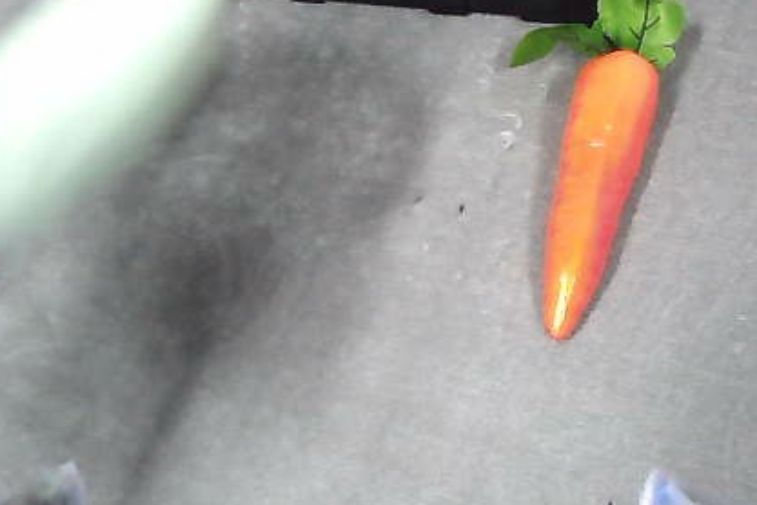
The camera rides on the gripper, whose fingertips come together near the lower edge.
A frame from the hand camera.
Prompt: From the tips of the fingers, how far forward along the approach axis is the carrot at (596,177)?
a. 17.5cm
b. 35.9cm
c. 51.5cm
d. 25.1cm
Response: d

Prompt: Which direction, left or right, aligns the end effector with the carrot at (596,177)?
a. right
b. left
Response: a

